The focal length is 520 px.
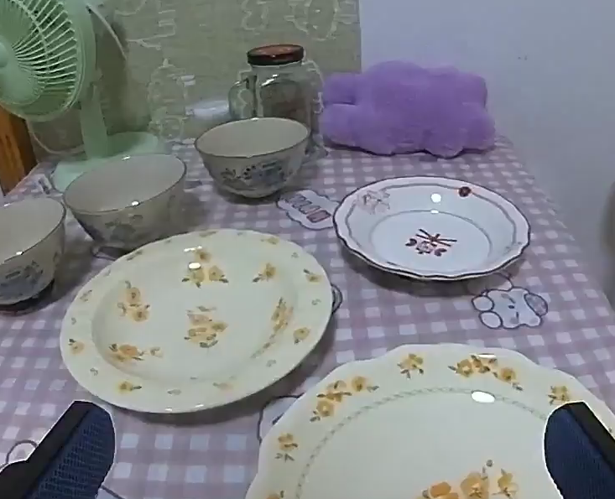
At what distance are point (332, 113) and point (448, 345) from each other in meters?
0.427

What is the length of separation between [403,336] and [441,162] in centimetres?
32.8

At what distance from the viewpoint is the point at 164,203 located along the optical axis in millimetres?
460

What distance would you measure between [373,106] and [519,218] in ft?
0.897

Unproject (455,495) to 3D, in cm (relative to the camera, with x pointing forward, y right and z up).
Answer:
(25.8, 8.2, -13.8)

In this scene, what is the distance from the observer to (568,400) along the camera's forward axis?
10.90 inches

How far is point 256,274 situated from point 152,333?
0.325 ft

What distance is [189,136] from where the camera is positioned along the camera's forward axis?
775 mm

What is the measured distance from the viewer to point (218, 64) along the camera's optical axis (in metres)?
0.712

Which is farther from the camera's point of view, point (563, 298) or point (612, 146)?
point (612, 146)

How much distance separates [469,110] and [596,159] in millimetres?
289

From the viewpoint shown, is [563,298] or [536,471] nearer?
[536,471]

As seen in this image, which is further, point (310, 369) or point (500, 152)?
point (500, 152)

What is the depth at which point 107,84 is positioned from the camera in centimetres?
73.4

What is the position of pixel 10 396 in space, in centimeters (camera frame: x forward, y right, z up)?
(34.3, -23.2, -11.2)

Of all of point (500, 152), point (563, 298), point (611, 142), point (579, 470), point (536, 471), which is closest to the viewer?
point (579, 470)

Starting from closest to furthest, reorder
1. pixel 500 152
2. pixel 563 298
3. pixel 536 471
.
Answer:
1. pixel 536 471
2. pixel 563 298
3. pixel 500 152

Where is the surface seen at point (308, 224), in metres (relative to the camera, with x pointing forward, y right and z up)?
(0.527, 0.001, 0.026)

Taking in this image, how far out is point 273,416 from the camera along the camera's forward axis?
1.065ft

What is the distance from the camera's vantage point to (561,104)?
0.702 m

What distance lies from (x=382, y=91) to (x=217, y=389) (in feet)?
1.540

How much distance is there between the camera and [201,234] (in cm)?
45.8

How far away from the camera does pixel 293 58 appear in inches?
23.72
